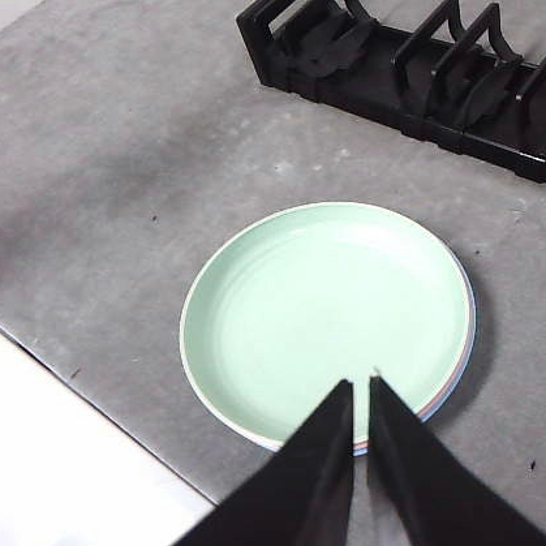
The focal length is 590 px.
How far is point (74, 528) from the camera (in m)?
0.39
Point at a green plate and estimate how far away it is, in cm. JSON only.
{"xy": [329, 292], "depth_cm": 45.5}
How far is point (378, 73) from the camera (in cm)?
60.0
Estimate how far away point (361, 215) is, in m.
0.47
